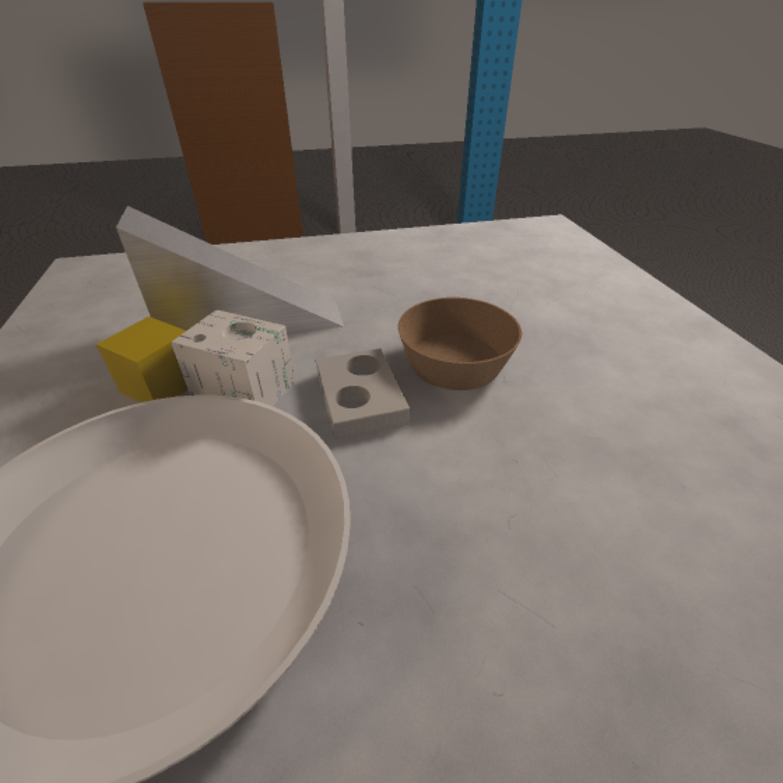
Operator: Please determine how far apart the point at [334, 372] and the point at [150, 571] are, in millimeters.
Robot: About 178 millimeters.
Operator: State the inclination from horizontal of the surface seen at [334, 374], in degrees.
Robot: About 0 deg.
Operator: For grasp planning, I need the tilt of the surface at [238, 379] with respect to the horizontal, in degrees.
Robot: About 90 deg.
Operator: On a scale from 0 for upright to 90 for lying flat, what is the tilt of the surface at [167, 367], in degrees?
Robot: About 0 deg.
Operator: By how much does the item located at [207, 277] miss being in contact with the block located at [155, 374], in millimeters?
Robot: About 18 millimeters.
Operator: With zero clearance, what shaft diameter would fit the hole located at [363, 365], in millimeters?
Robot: About 27 millimeters.
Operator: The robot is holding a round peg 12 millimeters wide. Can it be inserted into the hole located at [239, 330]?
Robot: Yes.
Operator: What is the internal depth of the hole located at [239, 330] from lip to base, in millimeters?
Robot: About 6 millimeters.
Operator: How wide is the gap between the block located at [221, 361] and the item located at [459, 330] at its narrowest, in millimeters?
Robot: About 85 millimeters.
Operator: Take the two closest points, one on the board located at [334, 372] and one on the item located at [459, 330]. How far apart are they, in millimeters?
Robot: About 17 millimeters.
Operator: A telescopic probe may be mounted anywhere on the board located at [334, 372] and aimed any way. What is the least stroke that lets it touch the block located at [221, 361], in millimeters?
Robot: About 19 millimeters.
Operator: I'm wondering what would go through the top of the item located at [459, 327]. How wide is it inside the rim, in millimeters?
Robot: About 95 millimeters.
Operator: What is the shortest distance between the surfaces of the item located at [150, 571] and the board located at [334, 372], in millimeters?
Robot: About 20 millimeters.
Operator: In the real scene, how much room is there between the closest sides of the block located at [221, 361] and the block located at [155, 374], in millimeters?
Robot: About 9 millimeters.
